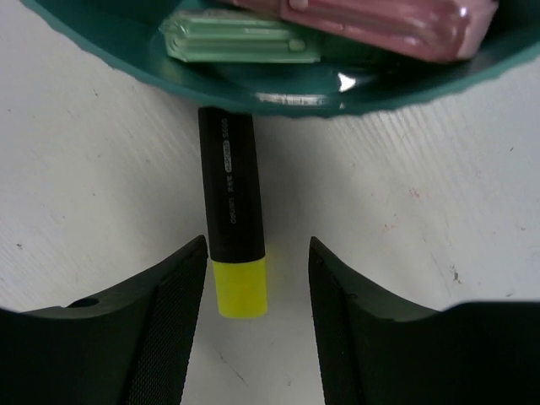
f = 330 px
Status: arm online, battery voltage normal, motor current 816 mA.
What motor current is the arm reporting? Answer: The arm is reporting a motor current of 816 mA.
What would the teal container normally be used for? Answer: Holding small items
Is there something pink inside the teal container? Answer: Yes, there is a pink object inside the teal container.
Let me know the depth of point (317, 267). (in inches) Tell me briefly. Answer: Estimated at 4.6in.
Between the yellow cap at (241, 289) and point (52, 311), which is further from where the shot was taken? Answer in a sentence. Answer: The more distant is the yellow cap at (241, 289).
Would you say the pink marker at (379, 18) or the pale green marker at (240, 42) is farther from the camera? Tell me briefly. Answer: Looks like the pale green marker.
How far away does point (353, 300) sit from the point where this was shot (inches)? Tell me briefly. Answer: Looks like 3.1in.
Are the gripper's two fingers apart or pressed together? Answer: The two gripper fingers are apart.
